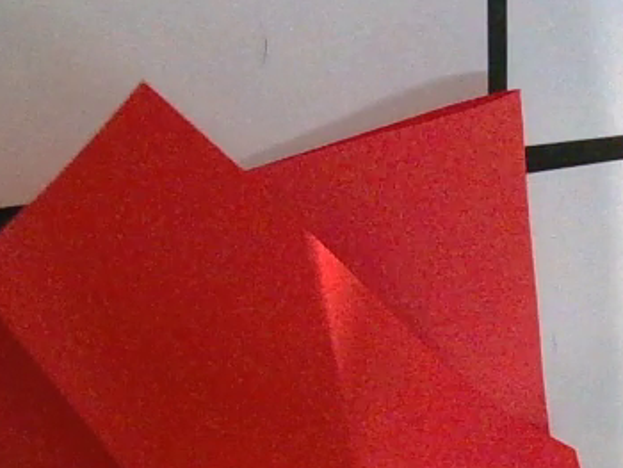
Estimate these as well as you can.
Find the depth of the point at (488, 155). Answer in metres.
0.096 metres.
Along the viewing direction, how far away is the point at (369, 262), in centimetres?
8.6 centimetres.
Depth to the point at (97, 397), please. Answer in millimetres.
70 millimetres.
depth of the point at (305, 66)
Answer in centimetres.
8.0 centimetres.
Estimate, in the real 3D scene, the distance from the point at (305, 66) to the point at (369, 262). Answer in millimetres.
24 millimetres.
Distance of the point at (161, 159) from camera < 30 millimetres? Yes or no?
No.
